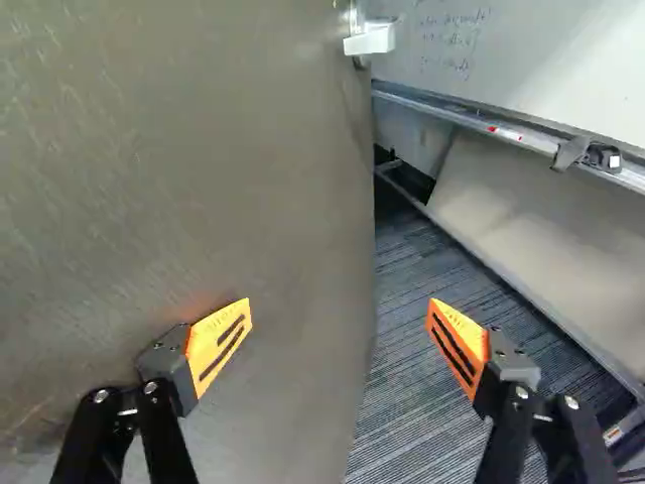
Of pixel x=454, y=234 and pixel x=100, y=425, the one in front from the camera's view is pixel x=100, y=425.
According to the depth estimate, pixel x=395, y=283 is 122.6 cm from the camera.
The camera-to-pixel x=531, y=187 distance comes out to 93.7 cm.
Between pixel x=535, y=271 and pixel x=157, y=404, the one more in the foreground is pixel x=157, y=404.
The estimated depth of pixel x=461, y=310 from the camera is 108.2 cm.
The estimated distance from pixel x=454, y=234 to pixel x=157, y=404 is 145.0 cm.
